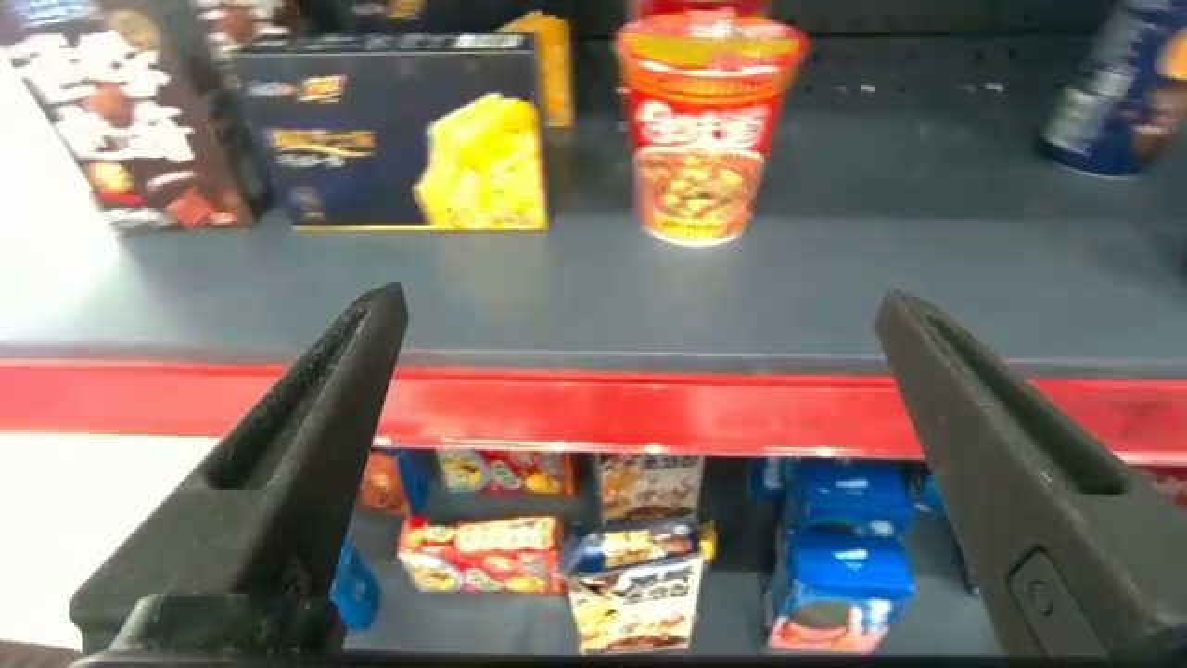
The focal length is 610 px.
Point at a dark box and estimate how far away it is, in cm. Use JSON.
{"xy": [381, 166], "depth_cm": 34.1}
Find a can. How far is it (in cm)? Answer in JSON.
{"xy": [711, 62], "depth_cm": 28.4}
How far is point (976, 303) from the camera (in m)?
0.308
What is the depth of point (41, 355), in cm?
29.9
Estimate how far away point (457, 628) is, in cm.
54.8
